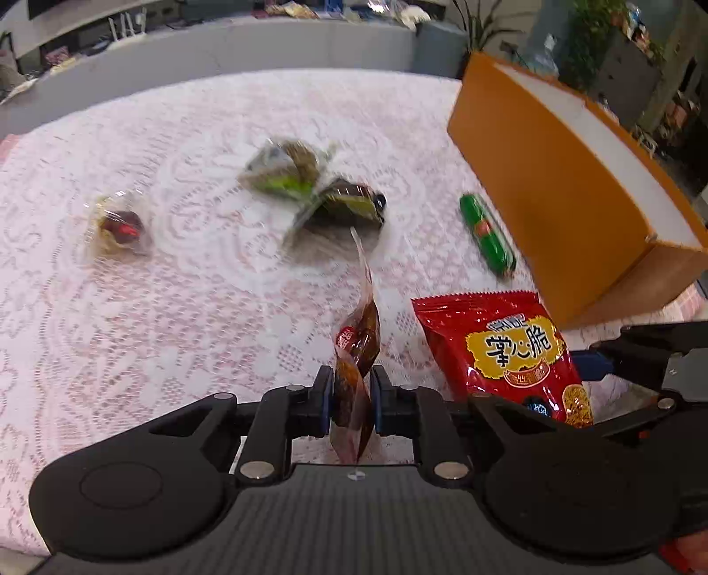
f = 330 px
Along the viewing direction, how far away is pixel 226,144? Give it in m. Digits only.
0.300

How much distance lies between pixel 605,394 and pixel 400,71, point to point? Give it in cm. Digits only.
189.0

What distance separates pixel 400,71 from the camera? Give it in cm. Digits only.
153.9

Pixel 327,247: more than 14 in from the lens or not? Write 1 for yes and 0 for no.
0

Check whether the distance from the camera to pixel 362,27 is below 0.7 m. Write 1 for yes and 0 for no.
0

